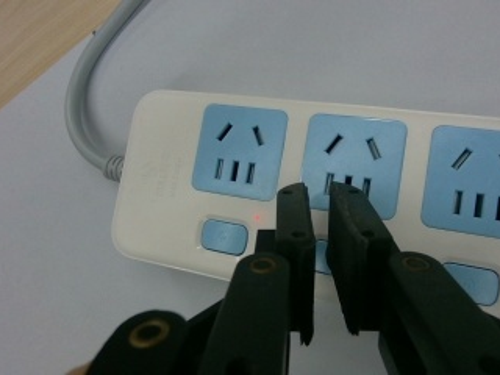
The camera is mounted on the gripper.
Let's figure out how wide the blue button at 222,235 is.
1.1 cm
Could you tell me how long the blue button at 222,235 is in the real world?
1.8 cm
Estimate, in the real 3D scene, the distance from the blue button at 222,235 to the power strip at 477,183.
8.8 cm
